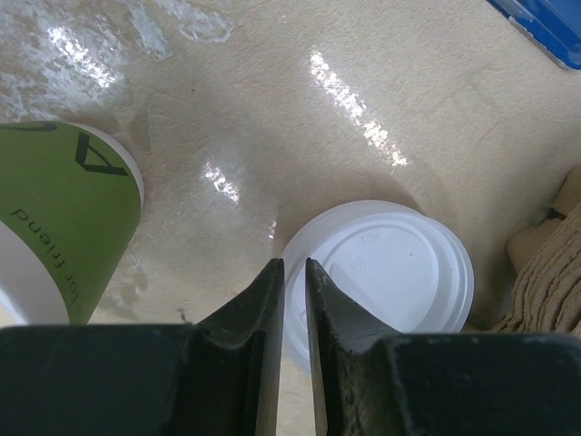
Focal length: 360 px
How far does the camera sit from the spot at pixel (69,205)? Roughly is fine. Approximately 104 millimeters.
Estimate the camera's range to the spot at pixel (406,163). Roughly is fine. Approximately 177 millimeters.
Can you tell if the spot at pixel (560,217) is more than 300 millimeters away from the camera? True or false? false
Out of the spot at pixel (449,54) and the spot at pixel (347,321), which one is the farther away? The spot at pixel (449,54), by depth.
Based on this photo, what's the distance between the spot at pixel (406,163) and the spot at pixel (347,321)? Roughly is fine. Around 116 millimeters.
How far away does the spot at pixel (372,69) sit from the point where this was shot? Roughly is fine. About 158 millimeters.
